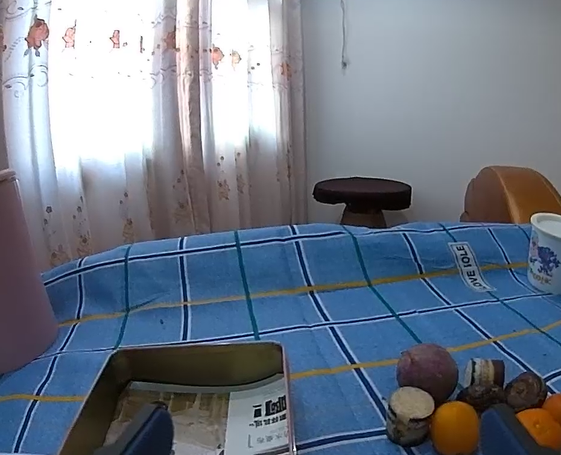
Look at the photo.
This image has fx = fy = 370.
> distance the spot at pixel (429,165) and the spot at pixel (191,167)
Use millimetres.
1643 millimetres
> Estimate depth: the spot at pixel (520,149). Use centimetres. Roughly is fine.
212 centimetres
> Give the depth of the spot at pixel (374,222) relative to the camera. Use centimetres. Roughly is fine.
216 centimetres
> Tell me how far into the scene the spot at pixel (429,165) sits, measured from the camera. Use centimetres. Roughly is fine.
240 centimetres
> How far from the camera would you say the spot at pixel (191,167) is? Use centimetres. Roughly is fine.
157 centimetres
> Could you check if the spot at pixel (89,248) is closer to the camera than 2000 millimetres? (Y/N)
Y
